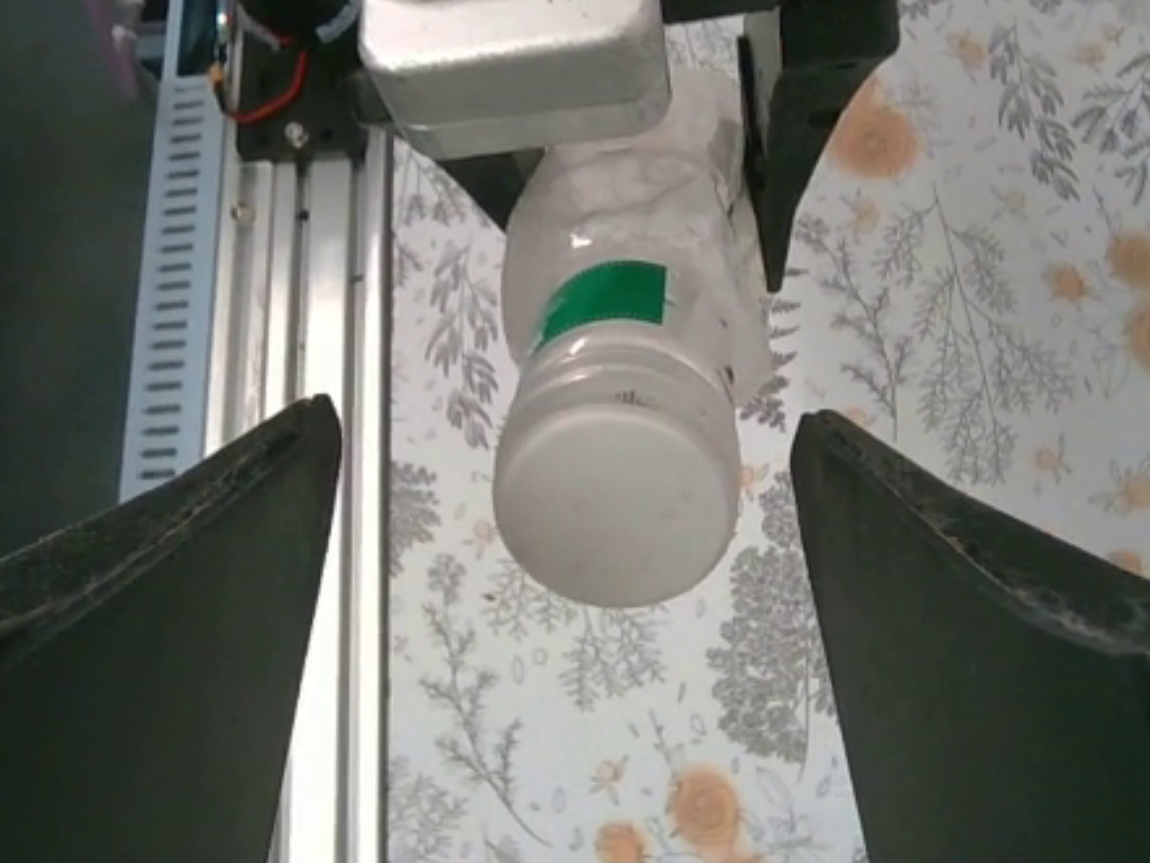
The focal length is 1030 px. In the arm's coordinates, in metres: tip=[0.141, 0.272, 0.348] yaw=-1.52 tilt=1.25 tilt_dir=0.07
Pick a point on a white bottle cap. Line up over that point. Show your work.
White bottle cap: pixel (619, 439)
Where the gripper would land: (567, 444)
Gap right in the picture ≈ 0.008 m
Gap up in the picture ≈ 0.001 m
Picture right, in the arm's axes = (cos(yaw), sin(yaw)) = (cos(-1.52), sin(-1.52)) = (0.051, -0.999)
Picture up, in the arm's axes = (-sin(yaw), cos(yaw)) = (0.999, 0.051)
Move = gap right × picture right + gap up × picture up = 0.008 × (0.051, -0.999) + 0.001 × (0.999, 0.051) = (0.001, -0.008) m
New position = tip + move = (0.141, 0.272) + (0.001, -0.008) = (0.142, 0.264) m
Distance to move = √(0.001² + (-0.008)²) = 0.008 m
Lined up to begin with (within 0.02 m)? 0.008 < 0.02, so yes
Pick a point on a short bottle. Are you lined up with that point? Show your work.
Short bottle: pixel (632, 269)
Where the gripper would land: (567, 444)
Gap right in the picture ≈ 0.010 m
Gap up in the picture ≈ 0.042 m
Picture right, in the arm's axes = (cos(yaw), sin(yaw)) = (cos(-1.52), sin(-1.52)) = (0.051, -0.999)
Picture up, in the arm's axes = (-sin(yaw), cos(yaw)) = (0.999, 0.051)
Move = gap right × picture right + gap up × picture up = 0.010 × (0.051, -0.999) + 0.042 × (0.999, 0.051) = (0.042, -0.008) m
New position = tip + move = (0.141, 0.272) + (0.042, -0.008) = (0.183, 0.264) m
Distance to move = √(0.042² + (-0.008)²) = 0.043 m
Lined up (within 0.02 m)? 0.043 ≥ 0.02, so no
